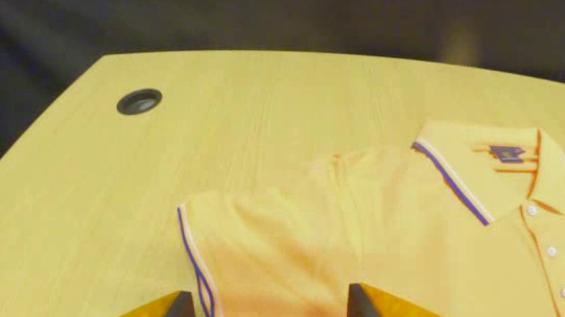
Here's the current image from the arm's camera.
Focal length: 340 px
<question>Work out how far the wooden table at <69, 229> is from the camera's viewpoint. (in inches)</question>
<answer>It's 9.5 in away.</answer>
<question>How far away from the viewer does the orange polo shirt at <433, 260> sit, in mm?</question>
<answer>Looks like 218 mm.</answer>
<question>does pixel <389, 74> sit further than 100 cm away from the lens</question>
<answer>No</answer>
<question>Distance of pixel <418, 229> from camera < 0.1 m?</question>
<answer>No</answer>
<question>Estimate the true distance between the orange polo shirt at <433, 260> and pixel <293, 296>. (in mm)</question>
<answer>About 107 mm apart.</answer>
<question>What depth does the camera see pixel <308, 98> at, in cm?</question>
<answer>Looks like 38.9 cm.</answer>
